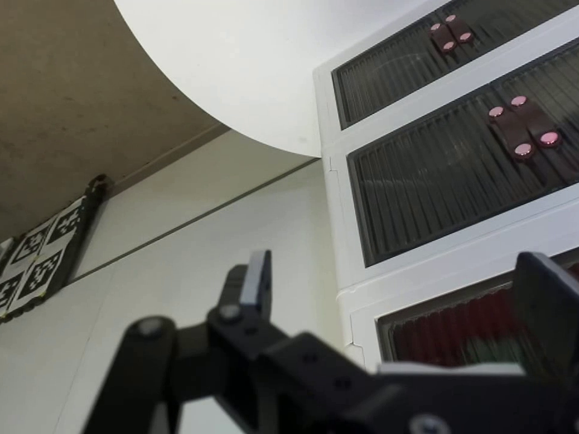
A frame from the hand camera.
<question>Could you work out the distance between point (571, 112) and point (27, 306), in centimetres? Return JSON.</question>
<answer>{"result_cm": 170.7}</answer>
<question>Could you work out the distance between point (318, 324) and point (543, 185), in centimetres? Return JSON.</question>
<answer>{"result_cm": 51.7}</answer>
<question>Could you work out the distance between point (205, 325) and point (96, 347), in centimetres? Return JSON.</question>
<answer>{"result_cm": 123.8}</answer>
